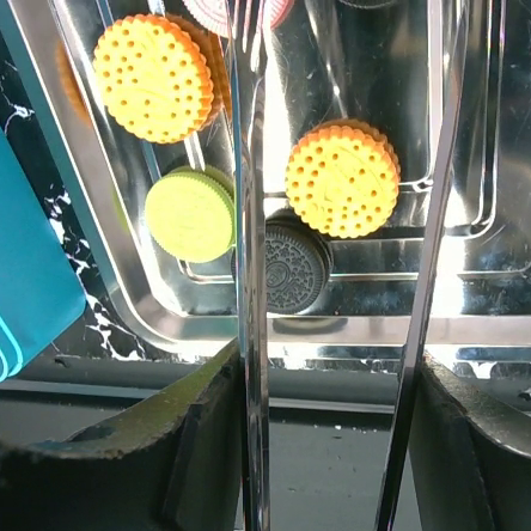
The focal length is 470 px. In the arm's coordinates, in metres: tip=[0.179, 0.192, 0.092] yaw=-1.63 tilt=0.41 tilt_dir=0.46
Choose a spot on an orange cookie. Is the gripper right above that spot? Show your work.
Orange cookie: at (153, 77)
Spot straight below the gripper: (366, 248)
Gap right in the image ≈ -0.084 m
Gap up in the image ≈ 0.074 m
Image right, in the arm's axes = (cos(yaw), sin(yaw)) = (cos(-1.63), sin(-1.63)) = (-0.059, -0.998)
Image up, in the arm's axes = (-sin(yaw), cos(yaw)) = (0.998, -0.059)
Move = gap right × image right + gap up × image up = -0.084 × (-0.059, -0.998) + 0.074 × (0.998, -0.059) = (0.079, 0.079) m
New position = tip + move = (0.179, 0.192) + (0.079, 0.079) = (0.258, 0.271) m
Length of the move = √(0.079² + 0.079²) = 0.112 m
Lined up (within 0.02 m)? 0.112 ≥ 0.02, so no
